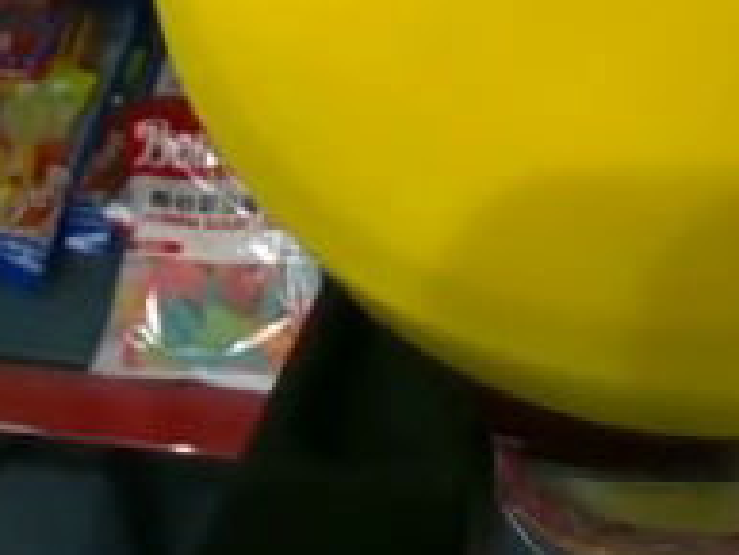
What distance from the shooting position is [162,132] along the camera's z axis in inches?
29.08

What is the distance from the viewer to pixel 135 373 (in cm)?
71.1

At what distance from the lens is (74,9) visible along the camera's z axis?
30.89 inches

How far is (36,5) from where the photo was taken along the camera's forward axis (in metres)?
0.785

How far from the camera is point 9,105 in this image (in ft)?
2.487

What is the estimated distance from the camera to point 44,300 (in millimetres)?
728

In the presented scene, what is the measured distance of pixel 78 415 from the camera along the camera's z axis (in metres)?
0.736
